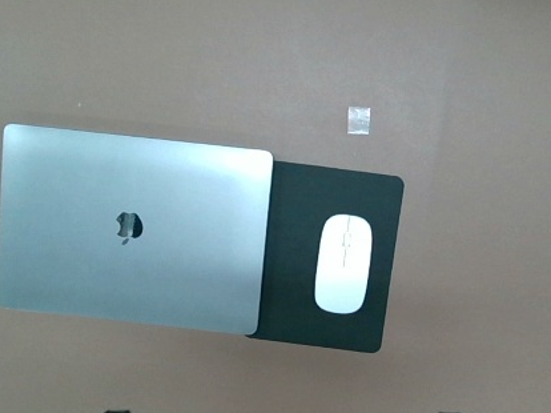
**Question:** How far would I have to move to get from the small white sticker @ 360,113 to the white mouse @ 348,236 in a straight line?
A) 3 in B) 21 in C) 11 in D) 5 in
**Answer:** D)

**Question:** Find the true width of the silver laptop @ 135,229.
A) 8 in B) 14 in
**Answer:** A)

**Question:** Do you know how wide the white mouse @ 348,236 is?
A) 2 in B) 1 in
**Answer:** A)

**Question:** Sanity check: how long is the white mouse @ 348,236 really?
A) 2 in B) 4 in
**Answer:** B)

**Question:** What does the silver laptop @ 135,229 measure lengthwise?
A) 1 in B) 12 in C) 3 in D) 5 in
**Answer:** B)

